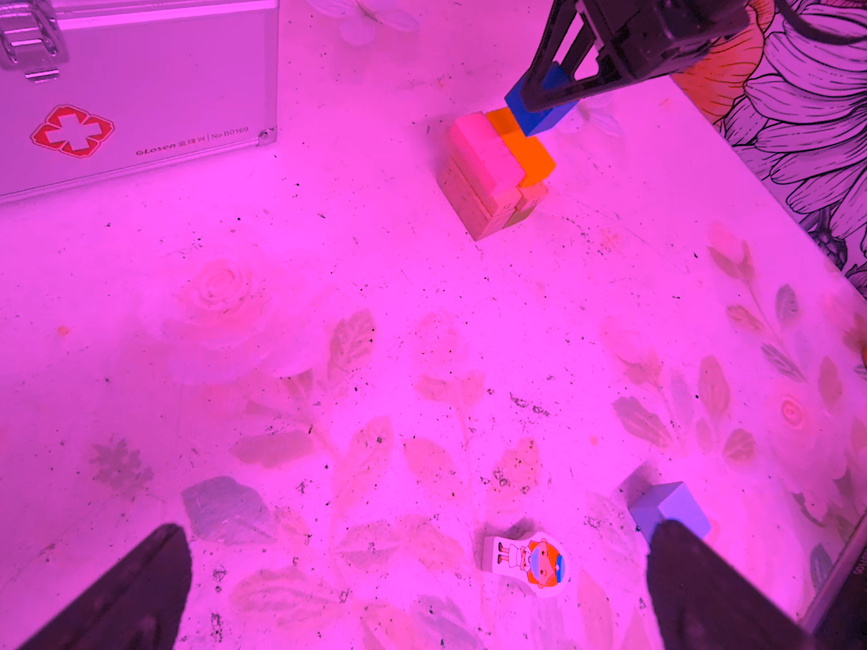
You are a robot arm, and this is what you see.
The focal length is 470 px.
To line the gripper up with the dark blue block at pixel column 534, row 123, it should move 7.9 centimetres to the right and 3.5 centimetres up.
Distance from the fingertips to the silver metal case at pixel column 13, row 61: 27.5 centimetres.
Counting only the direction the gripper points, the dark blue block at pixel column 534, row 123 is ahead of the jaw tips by 26.7 centimetres.
